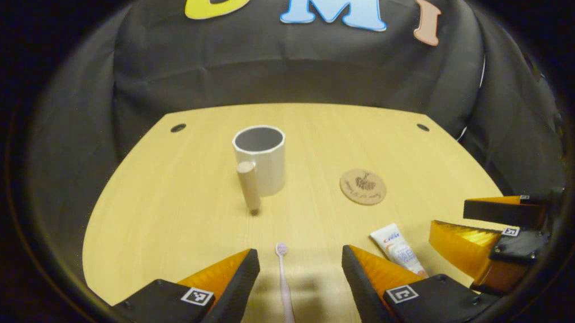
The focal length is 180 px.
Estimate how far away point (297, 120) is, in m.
0.564
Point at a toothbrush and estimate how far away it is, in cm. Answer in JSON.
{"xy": [281, 248], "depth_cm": 25.9}
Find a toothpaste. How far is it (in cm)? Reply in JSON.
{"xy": [397, 257], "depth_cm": 21.6}
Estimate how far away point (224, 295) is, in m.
0.071
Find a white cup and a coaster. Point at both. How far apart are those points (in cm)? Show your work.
White cup: pixel (258, 140), depth ≈ 32.7 cm
Coaster: pixel (361, 184), depth ≈ 37.1 cm
Difference in the image plane ≈ 23.2 cm
Depth difference = 37.1 - 32.7 = 4.4 cm
Distance = √(difference in the image plane² + depth difference²) = √(23.2² + 4.4²) = 23.6 cm
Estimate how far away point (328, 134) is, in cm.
50.6
